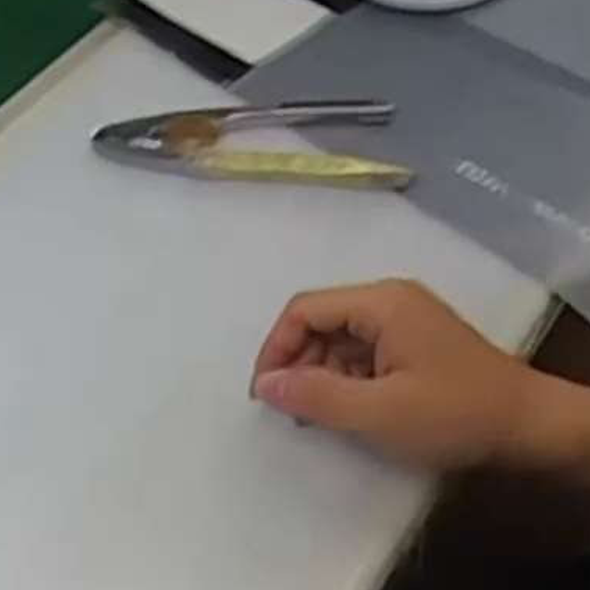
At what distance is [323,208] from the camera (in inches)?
23.16

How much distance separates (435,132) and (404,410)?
0.210m

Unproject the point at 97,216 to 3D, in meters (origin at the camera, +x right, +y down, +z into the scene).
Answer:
(-0.103, -0.041, 0.585)

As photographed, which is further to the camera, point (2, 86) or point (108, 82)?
point (2, 86)

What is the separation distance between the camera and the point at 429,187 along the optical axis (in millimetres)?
589

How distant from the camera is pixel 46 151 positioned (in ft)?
2.022

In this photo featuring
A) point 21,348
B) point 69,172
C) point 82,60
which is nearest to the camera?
point 21,348

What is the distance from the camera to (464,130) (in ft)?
1.998

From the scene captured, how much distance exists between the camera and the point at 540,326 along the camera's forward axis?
55.5 cm

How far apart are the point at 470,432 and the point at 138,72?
1.065 feet

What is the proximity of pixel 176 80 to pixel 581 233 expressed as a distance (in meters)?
0.249

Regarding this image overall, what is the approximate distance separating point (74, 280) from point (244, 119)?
0.449ft

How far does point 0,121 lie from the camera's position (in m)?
0.645

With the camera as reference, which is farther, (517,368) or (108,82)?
(108,82)

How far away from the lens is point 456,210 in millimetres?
583

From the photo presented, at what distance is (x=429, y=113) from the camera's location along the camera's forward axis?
0.616m

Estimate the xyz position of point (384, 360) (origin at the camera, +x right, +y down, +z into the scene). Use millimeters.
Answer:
(36, 27, 457)

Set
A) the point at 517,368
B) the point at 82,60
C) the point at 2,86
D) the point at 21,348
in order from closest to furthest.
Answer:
the point at 517,368, the point at 21,348, the point at 82,60, the point at 2,86

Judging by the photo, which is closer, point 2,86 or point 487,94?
point 487,94

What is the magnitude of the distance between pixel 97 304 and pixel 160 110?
0.132 metres

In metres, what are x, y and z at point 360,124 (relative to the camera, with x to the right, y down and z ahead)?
(0.036, -0.095, 0.616)

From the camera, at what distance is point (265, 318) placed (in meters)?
0.570

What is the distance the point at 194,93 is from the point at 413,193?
0.480 ft
